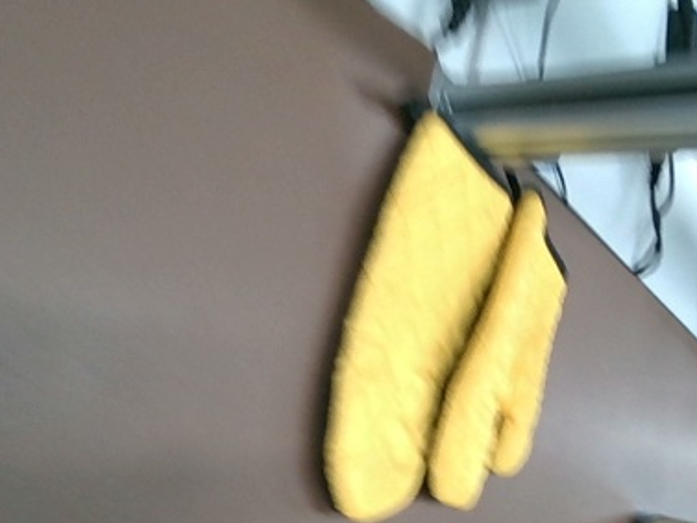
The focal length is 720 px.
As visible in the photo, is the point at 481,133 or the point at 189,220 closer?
the point at 189,220

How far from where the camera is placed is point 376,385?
0.384 metres

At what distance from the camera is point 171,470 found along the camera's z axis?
0.986 ft

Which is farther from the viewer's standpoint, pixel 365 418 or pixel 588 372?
pixel 588 372

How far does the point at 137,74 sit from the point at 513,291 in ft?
0.912

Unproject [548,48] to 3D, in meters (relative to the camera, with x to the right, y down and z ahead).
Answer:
(0.165, -0.174, 0.593)

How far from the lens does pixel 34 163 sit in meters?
0.257

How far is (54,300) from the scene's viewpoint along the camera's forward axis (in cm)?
26.2

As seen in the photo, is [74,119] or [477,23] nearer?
[74,119]

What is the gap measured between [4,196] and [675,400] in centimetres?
99.8

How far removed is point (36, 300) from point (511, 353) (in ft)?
1.027

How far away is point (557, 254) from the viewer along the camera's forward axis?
0.565 meters

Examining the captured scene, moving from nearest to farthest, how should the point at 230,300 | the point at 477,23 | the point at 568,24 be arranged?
1. the point at 230,300
2. the point at 477,23
3. the point at 568,24

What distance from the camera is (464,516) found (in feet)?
1.665

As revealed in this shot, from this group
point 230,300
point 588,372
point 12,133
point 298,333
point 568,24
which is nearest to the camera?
point 12,133

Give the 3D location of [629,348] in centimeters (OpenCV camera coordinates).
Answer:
(33.1, 10.2, 81.1)

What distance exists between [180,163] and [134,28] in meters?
0.052

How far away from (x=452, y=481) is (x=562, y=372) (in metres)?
0.249

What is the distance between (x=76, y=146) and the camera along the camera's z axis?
269 mm

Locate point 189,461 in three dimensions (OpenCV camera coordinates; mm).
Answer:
(-68, 86, 308)

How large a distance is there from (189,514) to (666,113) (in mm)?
308

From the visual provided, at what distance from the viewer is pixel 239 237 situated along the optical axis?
32.9 cm

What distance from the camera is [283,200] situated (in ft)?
1.148
